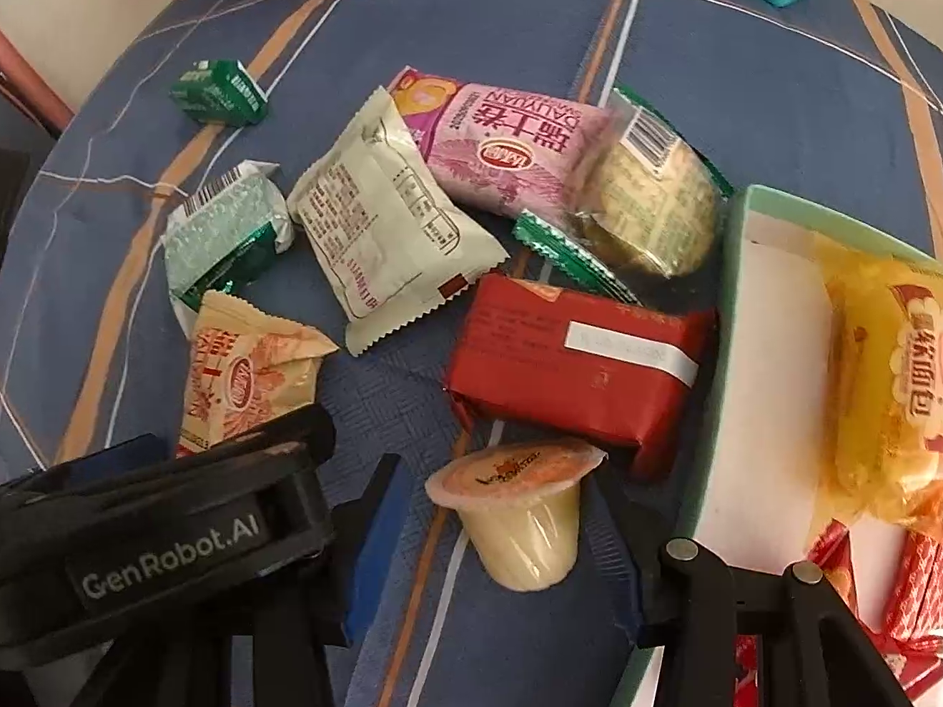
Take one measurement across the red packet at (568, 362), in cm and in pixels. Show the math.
Actual size ≈ 7.0 cm
Opposite edges: (461, 330), (686, 397)
Apparent size = √((686 − 461)² + (397 − 330)²) = 235 px
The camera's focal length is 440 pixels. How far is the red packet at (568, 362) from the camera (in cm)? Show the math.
Depth = focal length × actual size ÷ apparent size = 440 × 7.0 ÷ 235 = 13.1 cm
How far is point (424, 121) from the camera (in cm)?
14.6
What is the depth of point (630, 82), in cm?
17.5
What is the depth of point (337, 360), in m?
0.158
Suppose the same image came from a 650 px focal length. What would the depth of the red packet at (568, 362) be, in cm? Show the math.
Depth = focal length × actual size ÷ apparent size = 650 × 7.0 ÷ 235 = 19.4 cm
